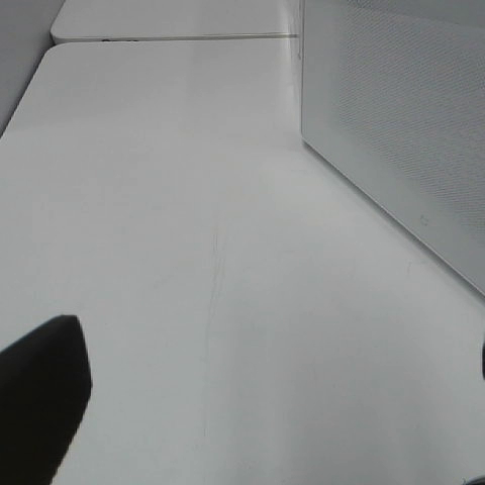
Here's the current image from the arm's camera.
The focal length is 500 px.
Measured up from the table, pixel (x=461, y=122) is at 13.8cm.
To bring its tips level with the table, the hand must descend 24.4cm.
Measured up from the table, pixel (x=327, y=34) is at 13.8cm.
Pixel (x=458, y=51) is 18.2cm above the table.
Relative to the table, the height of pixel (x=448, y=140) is 11.9cm.
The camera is 35.6cm above the table.
